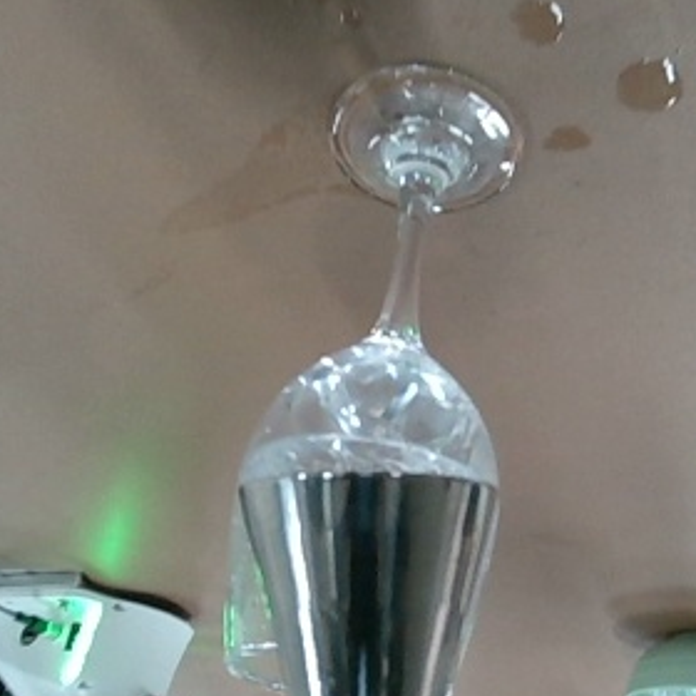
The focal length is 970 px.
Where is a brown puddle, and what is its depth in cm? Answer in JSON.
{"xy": [650, 85], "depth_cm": 31.1}
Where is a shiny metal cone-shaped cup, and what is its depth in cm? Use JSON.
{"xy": [374, 558], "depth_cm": 14.3}
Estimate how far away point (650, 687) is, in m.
0.815
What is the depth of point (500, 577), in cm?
76.0
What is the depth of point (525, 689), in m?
1.093
